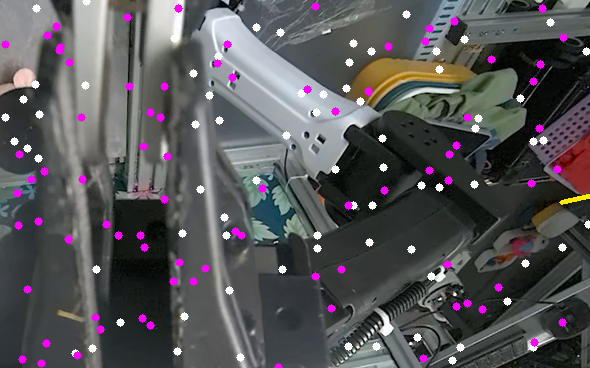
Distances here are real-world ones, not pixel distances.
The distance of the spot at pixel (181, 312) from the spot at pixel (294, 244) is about 8.3 centimeters.
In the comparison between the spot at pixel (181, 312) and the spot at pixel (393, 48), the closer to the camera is the spot at pixel (181, 312).
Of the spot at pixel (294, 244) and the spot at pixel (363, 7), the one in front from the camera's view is the spot at pixel (294, 244).
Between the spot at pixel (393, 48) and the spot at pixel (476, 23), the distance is 12.4 centimeters.
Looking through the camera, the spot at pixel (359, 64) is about 85.8 centimeters away.
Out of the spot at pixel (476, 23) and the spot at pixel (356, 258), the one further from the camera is the spot at pixel (476, 23).
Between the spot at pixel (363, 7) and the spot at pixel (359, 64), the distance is 9.1 centimeters.
